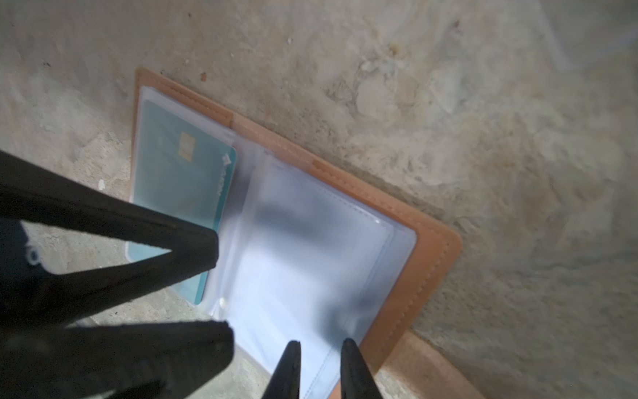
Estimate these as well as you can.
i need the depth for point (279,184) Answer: 4.2 inches.
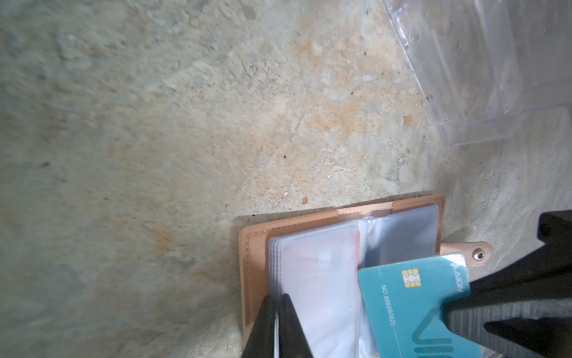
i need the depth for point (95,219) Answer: 2.8 inches.
